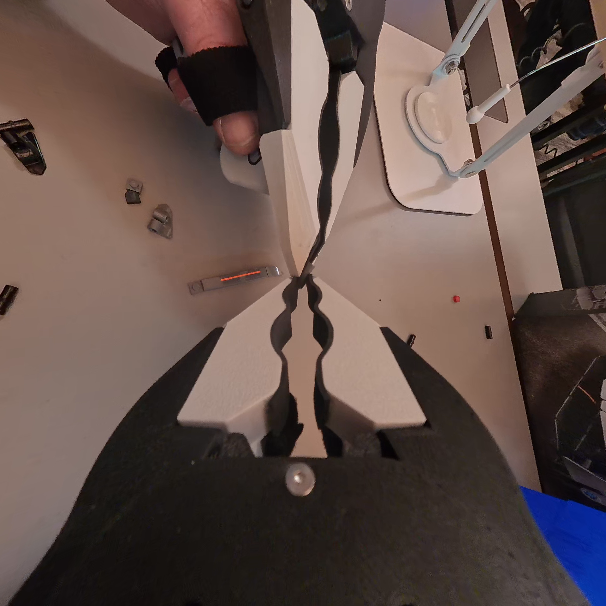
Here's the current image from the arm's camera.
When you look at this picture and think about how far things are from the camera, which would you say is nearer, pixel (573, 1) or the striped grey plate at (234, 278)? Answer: striped grey plate at (234, 278)
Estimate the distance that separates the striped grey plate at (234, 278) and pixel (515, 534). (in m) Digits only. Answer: 0.177
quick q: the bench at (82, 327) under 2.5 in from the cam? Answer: no
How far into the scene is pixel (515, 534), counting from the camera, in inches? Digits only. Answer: 1.8
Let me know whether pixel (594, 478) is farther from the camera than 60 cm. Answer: no
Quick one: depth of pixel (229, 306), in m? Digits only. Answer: 0.188
